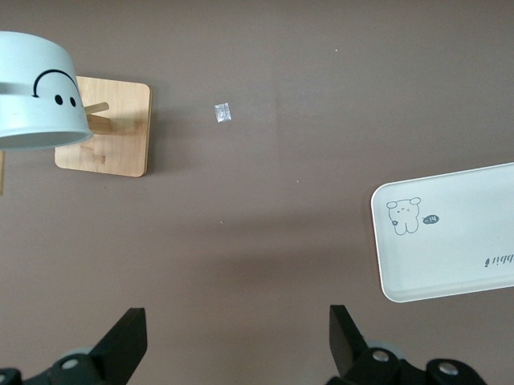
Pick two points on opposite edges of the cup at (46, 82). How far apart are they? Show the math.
Physical size: about 10.5 cm
Edge pixels: (46, 39), (46, 147)
Apparent size = 147 - 39 = 108 px
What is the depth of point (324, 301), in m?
0.565
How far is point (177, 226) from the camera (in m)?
0.557
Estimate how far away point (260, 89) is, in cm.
52.4
